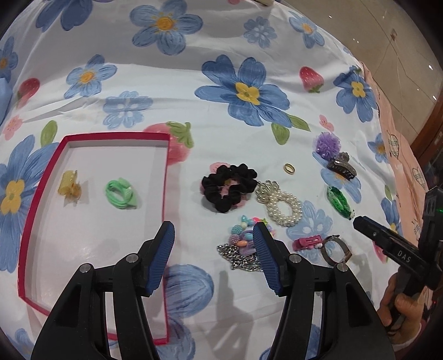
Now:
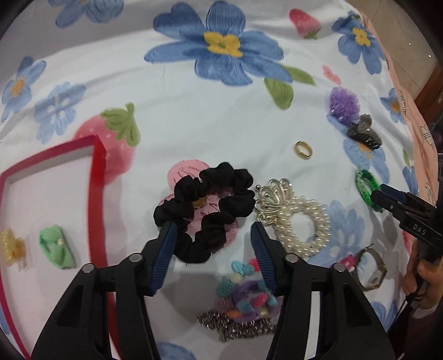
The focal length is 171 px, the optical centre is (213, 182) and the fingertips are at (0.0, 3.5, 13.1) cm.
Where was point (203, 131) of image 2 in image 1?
[231, 148]
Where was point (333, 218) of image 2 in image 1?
[306, 210]
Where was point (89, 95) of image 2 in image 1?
[154, 107]
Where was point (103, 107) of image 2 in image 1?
[167, 119]
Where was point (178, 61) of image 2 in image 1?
[218, 102]
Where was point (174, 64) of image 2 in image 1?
[214, 103]
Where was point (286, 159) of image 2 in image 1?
[278, 171]
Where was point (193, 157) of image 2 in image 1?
[225, 160]
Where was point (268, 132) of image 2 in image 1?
[269, 156]
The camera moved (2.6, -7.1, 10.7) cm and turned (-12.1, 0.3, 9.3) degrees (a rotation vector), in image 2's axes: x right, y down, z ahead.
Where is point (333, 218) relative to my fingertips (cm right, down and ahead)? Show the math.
Match in image 1: (306, 210)
Lens distortion: too large to triangulate
Depth by eye ≈ 14.8 cm
Right of the camera ≈ 12.9 cm
Down from the camera ≈ 4.0 cm
Offset = (right, down, depth) − fingertips = (12.9, 4.0, 14.8) − (0.0, 3.5, 13.1) = (12.9, 0.5, 1.7) cm
Between the fingers? no
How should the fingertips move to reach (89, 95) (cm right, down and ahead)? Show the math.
Match in image 1: (154, 107)
Lens distortion: too large to triangulate
Depth by eye ≈ 17.1 cm
Right of the camera ≈ -17.7 cm
Down from the camera ≈ -12.4 cm
Offset = (right, down, depth) − fingertips = (-17.7, -12.4, 17.1) − (0.0, 3.5, 13.1) = (-17.7, -15.9, 4.0) cm
Between the fingers? no
